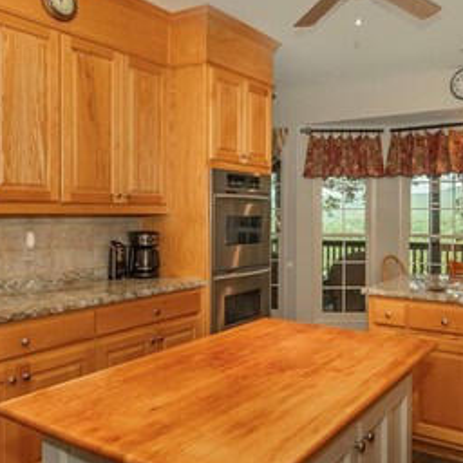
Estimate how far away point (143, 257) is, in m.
3.403
